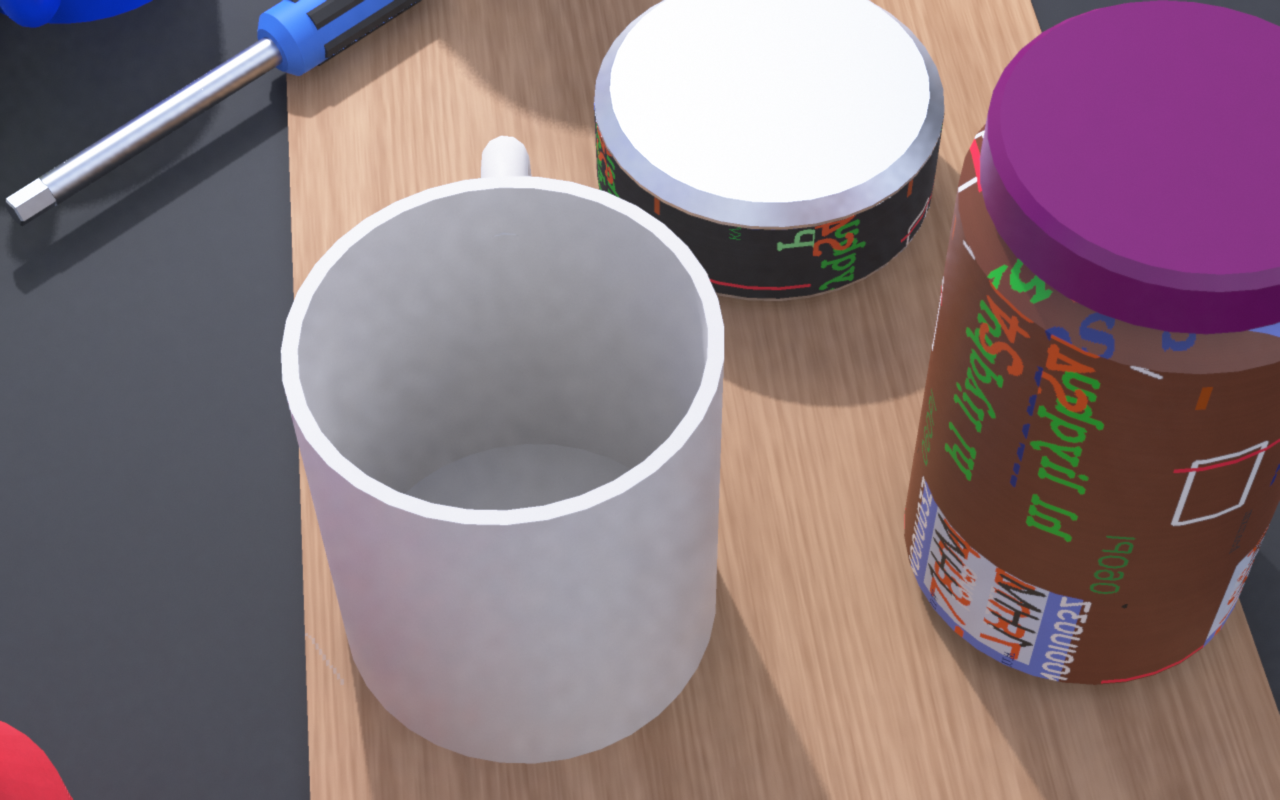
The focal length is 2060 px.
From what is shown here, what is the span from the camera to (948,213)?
519 millimetres

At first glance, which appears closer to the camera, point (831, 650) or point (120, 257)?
point (831, 650)

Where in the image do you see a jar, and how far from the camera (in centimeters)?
[1108,348], 34.8 centimeters

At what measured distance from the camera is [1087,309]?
34.8 cm

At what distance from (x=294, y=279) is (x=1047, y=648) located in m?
0.206

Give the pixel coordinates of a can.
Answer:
[773,137]

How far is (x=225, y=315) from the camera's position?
1.659 ft

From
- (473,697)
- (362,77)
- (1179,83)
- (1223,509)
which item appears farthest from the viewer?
(362,77)

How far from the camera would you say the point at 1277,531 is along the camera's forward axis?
0.465m

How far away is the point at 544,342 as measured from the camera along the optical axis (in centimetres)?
44.2

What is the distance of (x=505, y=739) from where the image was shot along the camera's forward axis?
421 millimetres

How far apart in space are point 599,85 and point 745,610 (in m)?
0.137

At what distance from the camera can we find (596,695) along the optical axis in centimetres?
41.2

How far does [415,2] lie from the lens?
1.850ft

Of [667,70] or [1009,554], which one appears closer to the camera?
[1009,554]

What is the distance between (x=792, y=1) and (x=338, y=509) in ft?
0.675

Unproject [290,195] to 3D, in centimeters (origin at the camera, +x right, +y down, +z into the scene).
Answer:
(-9.0, -5.3, 52.9)

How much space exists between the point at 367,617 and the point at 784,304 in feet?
0.482

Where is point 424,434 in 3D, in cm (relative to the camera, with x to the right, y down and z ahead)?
(-4.8, 0.8, 45.6)
